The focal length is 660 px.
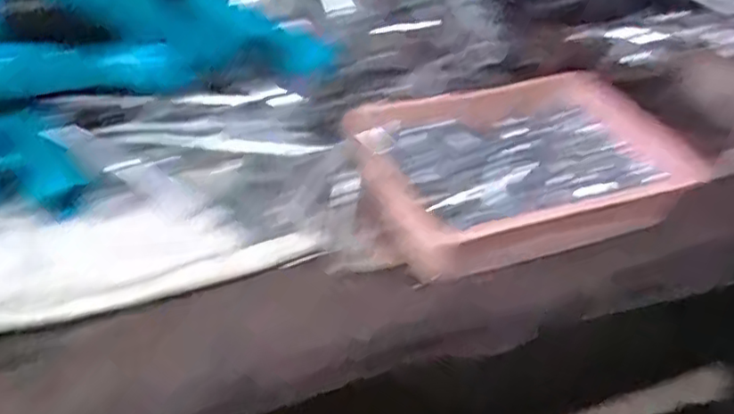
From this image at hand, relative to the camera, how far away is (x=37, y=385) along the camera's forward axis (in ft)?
1.12

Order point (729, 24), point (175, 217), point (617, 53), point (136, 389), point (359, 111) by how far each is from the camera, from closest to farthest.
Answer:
point (136, 389)
point (175, 217)
point (359, 111)
point (617, 53)
point (729, 24)

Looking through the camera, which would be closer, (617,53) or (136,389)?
(136,389)

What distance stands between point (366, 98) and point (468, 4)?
229 millimetres

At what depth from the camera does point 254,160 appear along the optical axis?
0.44 meters

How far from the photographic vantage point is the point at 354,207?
1.393 ft

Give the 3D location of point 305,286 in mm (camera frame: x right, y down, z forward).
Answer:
(-35, 45, 376)

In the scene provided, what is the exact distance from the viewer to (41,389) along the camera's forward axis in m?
0.34

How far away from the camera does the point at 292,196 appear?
1.407 ft

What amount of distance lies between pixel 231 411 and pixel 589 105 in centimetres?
33.4

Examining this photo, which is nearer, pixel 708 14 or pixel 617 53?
pixel 617 53

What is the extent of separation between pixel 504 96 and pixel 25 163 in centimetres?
32.7

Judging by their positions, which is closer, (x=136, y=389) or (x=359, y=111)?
(x=136, y=389)

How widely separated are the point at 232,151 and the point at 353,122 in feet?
0.27

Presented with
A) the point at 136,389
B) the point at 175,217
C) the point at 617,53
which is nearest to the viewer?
the point at 136,389

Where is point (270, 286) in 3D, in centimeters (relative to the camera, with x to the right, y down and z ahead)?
(-5.5, 4.5, 37.6)

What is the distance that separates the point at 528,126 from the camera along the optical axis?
48.7 cm

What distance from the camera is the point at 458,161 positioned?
1.480 feet

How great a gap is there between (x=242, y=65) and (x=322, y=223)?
15.3 cm

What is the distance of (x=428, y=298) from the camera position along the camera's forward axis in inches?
14.85

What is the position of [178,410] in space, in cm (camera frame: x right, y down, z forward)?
(-10.2, 11.1, 36.0)

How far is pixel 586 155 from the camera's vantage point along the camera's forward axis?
482 millimetres

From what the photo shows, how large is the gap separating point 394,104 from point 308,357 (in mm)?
191
